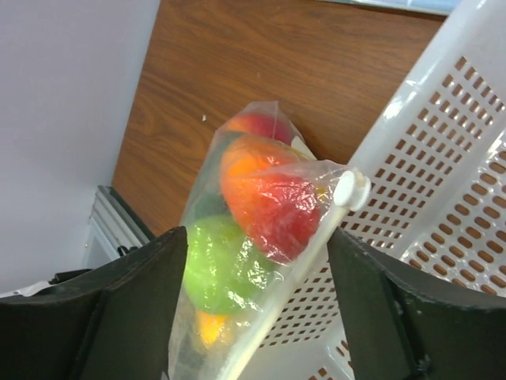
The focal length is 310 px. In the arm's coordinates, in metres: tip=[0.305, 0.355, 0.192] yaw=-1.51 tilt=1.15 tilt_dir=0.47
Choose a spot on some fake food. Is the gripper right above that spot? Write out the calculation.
Fake food: at (273, 199)
Spot straight below the gripper: (290, 232)
Gap right in the picture ~ -0.013 m
Gap up in the picture ~ 0.019 m
Picture right, in the arm's axes = (cos(yaw), sin(yaw)) = (cos(-1.51), sin(-1.51)) = (0.061, -0.998)
Picture up, in the arm's axes = (-sin(yaw), cos(yaw)) = (0.998, 0.061)
Move = gap right * picture right + gap up * picture up = -0.013 * (0.061, -0.998) + 0.019 * (0.998, 0.061) = (0.018, 0.014) m
New position = tip + move = (0.305, 0.355) + (0.018, 0.014) = (0.323, 0.369) m
Length of the move = sqrt(0.018**2 + 0.014**2) = 0.023 m
Lined up (within 0.02 m)? 0.023 >= 0.02, so no
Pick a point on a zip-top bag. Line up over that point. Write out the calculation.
Zip-top bag: at (207, 207)
Spot straight below the gripper: (290, 232)
Gap right in the picture ~ -0.093 m
Gap up in the picture ~ 0.018 m
Picture right, in the arm's axes = (cos(yaw), sin(yaw)) = (cos(-1.51), sin(-1.51)) = (0.061, -0.998)
Picture up, in the arm's axes = (-sin(yaw), cos(yaw)) = (0.998, 0.061)
Move = gap right * picture right + gap up * picture up = -0.093 * (0.061, -0.998) + 0.018 * (0.998, 0.061) = (0.012, 0.094) m
New position = tip + move = (0.305, 0.355) + (0.012, 0.094) = (0.317, 0.449) m
Length of the move = sqrt(0.012**2 + 0.094**2) = 0.095 m
Lined up before moving (within 0.02 m)? 0.095 >= 0.02, so no
